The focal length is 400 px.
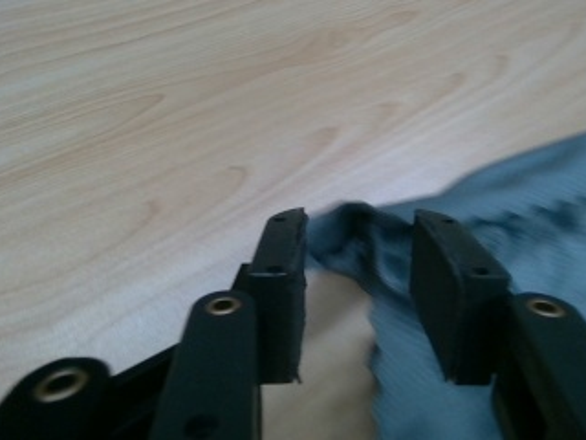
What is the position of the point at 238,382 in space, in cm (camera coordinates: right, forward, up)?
(-0.7, 5.4, -2.2)

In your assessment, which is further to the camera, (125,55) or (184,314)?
(125,55)

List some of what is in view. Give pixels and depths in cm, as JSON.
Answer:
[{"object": "cloth", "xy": [572, 211], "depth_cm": 16.9}]

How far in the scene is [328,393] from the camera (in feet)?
0.467

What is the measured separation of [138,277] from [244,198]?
0.180ft

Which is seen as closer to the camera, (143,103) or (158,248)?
(158,248)

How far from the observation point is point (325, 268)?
16.5 centimetres

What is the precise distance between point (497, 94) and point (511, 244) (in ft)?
0.309

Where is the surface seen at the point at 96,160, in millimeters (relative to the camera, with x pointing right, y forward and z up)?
(-93, 194, 28)

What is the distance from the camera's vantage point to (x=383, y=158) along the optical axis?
19.2 cm

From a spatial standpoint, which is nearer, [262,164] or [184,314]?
[184,314]

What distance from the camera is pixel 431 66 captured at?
222mm

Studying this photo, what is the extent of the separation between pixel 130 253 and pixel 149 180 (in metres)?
0.037

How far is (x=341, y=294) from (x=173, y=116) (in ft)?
0.407

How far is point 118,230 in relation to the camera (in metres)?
0.176

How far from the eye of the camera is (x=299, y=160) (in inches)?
7.57

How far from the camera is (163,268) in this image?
0.548ft

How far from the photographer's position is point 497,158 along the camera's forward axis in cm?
19.1
